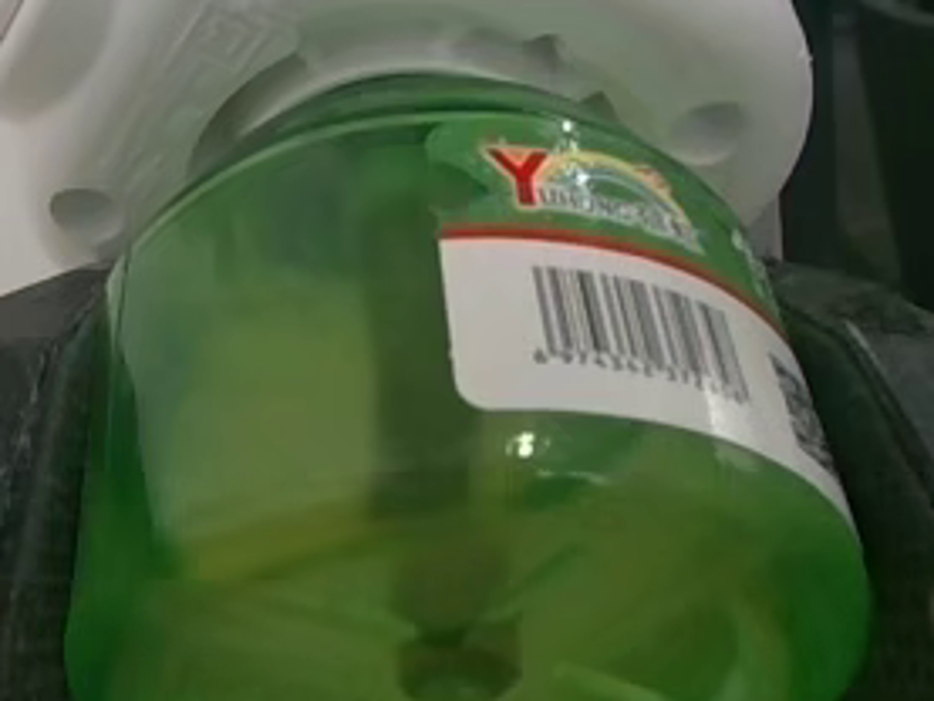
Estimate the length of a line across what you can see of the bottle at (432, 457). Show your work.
Real size ≈ 3.9 cm
Endpoints: (105, 419), (848, 506)
Size in the image = √((848 − 105)² + (506 − 419)²) = 748 px
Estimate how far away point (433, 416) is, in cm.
6.2
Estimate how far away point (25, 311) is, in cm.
8.2
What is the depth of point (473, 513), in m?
0.061
